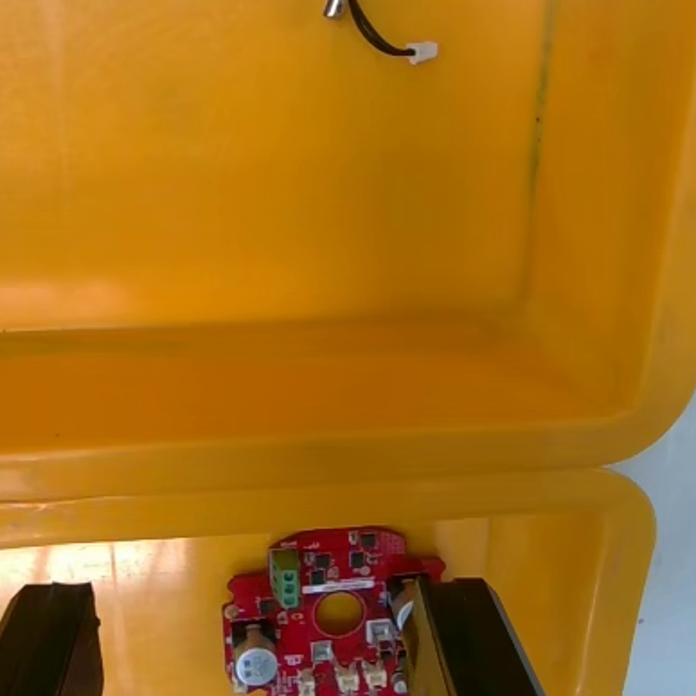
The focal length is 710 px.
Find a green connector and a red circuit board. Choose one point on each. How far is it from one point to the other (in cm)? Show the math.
Green connector: at (285, 569), depth: about 26.8 cm
Red circuit board: at (308, 660), depth: about 27.8 cm
Offset in the image plane: about 4.2 cm
Depth offset = 27.8 - 26.8 = 1.0 cm
Straight-line distance = sqrt(offset in the image plane^2 + depth offset^2) = sqrt(4.2^2 + 1.0^2) = 4.3 cm
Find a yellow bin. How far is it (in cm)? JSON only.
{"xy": [116, 229], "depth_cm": 22.9}
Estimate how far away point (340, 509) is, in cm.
19.4
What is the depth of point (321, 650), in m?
0.279
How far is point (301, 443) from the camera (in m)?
0.186
